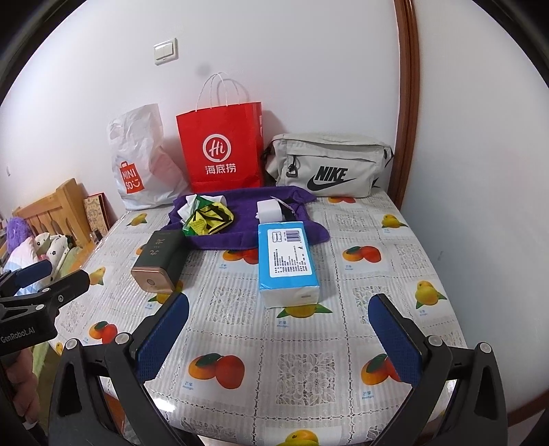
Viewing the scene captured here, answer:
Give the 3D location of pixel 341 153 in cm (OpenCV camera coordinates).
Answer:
(17.8, -22.6, 55.0)

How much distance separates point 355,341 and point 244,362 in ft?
0.542

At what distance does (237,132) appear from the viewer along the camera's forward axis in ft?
1.695

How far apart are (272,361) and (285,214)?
32.9 cm

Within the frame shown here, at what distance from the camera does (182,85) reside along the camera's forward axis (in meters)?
0.515

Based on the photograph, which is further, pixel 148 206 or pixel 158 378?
pixel 148 206

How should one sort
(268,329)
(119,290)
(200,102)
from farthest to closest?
(200,102)
(119,290)
(268,329)

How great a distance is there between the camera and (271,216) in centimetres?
45.7

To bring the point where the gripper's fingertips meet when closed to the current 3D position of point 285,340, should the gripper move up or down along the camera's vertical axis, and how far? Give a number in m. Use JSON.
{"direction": "down", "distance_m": 0.121}

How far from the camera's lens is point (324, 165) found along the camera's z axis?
1.809 feet

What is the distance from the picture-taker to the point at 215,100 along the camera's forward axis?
1.842 feet

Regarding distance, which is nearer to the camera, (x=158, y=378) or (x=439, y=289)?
(x=158, y=378)

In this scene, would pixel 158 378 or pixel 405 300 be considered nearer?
pixel 158 378

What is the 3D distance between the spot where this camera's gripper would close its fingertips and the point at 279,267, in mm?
194

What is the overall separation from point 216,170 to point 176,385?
54.7 cm

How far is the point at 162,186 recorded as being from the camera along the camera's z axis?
0.555 meters

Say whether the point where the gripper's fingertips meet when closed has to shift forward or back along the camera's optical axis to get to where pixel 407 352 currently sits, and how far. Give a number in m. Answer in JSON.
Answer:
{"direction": "back", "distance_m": 0.066}

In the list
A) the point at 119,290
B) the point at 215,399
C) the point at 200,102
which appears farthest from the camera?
the point at 200,102

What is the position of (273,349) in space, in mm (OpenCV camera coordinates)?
(-8, 166, 272)

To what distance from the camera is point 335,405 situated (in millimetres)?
199

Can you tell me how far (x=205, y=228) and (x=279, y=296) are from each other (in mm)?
236

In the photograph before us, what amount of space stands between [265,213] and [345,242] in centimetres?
18.9

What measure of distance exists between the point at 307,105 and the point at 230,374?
708 mm

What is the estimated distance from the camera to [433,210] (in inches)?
20.68

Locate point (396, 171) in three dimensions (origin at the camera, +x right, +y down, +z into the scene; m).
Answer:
(0.436, -0.232, 0.674)

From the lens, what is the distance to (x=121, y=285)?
1.170 feet

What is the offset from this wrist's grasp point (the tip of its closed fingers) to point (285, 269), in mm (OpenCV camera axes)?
(10, 19, 190)
